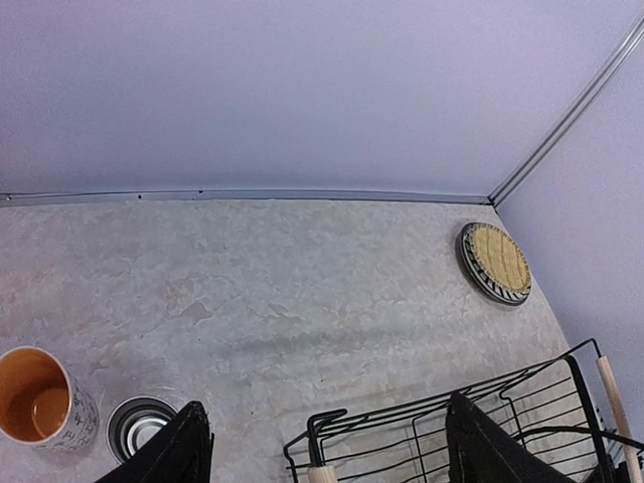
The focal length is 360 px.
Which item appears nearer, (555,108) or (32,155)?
(32,155)

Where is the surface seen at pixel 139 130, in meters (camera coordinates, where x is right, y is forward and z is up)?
(-0.257, 0.436, 0.157)

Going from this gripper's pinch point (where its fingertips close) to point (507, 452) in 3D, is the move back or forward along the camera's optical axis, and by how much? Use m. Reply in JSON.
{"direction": "back", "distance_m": 0.034}

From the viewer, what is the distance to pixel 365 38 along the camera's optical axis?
1.412 feet

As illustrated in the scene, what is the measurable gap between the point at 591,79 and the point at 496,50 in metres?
0.369

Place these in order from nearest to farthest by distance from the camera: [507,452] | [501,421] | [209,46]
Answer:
[507,452]
[209,46]
[501,421]

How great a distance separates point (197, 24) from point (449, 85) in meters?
0.416

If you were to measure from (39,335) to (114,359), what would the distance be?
0.104 m

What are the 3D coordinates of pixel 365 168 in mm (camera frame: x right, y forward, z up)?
(82, 673, 142)

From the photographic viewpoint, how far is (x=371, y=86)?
50.7 centimetres

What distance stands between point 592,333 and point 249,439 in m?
0.824

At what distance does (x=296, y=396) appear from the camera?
0.415 m

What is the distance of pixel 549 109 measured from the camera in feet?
2.216

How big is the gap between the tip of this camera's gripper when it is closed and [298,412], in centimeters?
34.9

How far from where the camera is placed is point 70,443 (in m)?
0.235

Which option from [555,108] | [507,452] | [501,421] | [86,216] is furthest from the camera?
[555,108]

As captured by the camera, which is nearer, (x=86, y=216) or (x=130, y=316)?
(x=130, y=316)

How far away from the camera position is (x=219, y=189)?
58.0 centimetres

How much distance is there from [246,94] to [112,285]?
31.2 cm

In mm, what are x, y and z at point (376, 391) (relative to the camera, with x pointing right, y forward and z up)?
(74, 459, -207)

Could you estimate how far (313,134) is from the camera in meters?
0.558

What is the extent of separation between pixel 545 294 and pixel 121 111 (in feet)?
3.315

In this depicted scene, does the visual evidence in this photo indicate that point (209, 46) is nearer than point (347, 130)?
Yes

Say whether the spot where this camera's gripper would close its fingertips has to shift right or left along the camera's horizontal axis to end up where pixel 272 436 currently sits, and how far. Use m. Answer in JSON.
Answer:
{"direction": "left", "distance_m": 0.061}

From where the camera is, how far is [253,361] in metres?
0.423

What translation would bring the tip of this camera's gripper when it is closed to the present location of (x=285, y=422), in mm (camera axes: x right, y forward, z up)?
(-47, 296, -166)

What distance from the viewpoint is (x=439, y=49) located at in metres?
0.474
